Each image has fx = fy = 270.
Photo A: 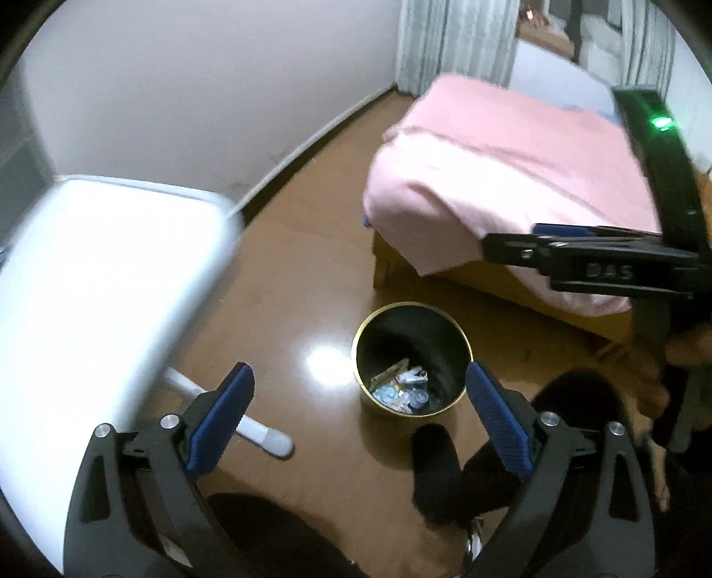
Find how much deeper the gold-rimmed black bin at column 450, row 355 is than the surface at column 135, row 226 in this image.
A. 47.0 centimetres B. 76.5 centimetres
A
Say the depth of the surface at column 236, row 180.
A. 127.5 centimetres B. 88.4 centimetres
B
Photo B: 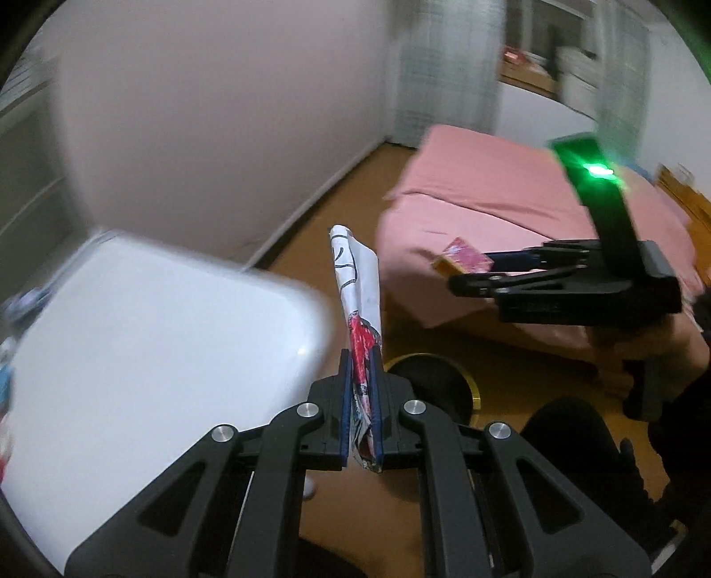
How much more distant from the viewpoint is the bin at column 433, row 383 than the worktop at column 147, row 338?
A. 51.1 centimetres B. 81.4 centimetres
A
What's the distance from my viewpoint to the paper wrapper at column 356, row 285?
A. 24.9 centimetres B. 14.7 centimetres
B
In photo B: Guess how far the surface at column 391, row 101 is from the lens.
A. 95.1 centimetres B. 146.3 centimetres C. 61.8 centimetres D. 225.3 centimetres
D
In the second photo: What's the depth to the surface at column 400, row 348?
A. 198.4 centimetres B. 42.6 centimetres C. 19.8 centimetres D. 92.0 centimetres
D
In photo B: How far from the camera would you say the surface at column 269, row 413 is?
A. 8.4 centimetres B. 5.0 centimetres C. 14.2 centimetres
C
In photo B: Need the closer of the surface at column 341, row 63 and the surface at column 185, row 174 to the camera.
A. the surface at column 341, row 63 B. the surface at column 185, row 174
B
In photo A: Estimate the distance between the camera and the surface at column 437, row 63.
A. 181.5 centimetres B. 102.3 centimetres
A
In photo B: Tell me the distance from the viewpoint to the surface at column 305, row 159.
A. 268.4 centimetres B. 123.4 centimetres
B
